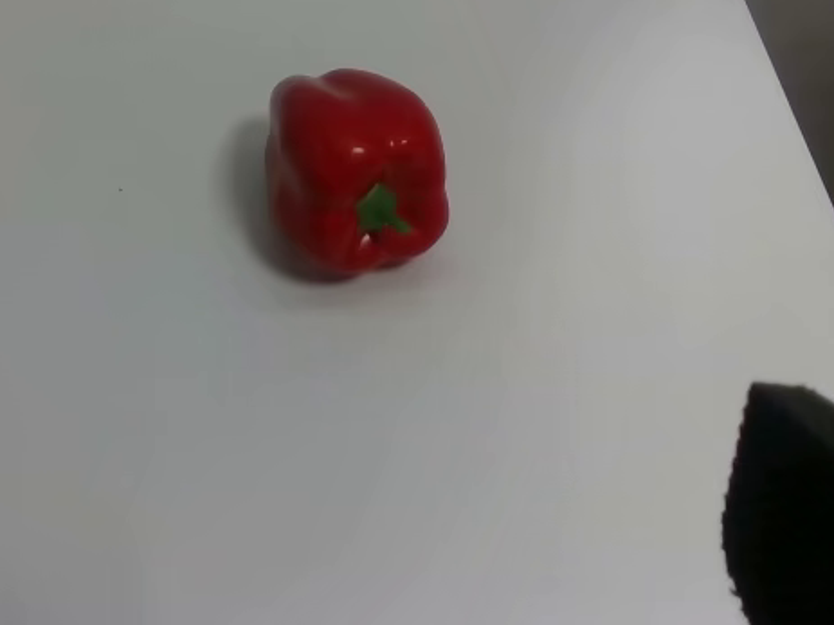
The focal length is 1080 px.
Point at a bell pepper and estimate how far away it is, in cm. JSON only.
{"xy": [355, 173], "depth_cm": 41.2}
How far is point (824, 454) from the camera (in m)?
0.102
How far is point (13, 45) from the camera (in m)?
0.519
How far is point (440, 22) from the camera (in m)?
0.552
